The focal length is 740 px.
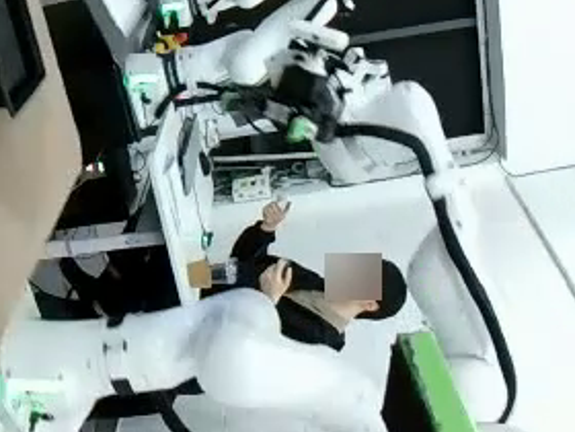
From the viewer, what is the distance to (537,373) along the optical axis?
11.394ft

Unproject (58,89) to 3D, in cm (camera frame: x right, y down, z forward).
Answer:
(-31.3, -17.2, 97.8)

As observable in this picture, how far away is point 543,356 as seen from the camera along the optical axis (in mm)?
3560

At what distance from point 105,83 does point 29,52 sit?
43.69 inches

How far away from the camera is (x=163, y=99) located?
2012mm

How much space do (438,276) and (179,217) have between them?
1.34 m

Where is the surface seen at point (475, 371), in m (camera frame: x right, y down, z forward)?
(0.260, 0.214, 0.990)

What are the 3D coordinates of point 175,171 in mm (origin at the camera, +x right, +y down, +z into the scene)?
(-348, -136, 2303)

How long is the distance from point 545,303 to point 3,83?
3623mm

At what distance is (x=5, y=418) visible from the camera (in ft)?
3.10

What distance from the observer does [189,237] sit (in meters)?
2.39

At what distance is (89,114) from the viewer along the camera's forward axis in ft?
6.48

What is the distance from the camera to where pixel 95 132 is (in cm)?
198.8

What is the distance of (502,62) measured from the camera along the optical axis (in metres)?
4.70

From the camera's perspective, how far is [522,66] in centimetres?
469.0

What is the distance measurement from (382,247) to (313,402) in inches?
142.35
